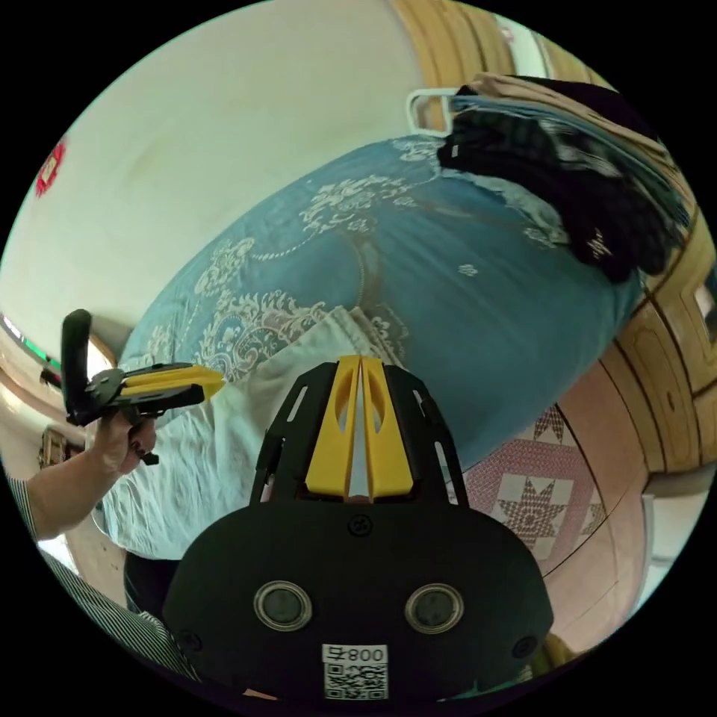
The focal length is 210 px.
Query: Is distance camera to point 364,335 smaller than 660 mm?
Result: Yes
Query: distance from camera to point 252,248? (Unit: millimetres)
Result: 545 mm
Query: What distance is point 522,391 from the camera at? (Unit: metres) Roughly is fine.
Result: 0.22 m
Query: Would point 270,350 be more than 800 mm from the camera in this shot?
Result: No
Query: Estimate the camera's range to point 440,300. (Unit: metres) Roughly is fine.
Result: 0.29 m
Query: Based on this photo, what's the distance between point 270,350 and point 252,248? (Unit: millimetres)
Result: 425 mm
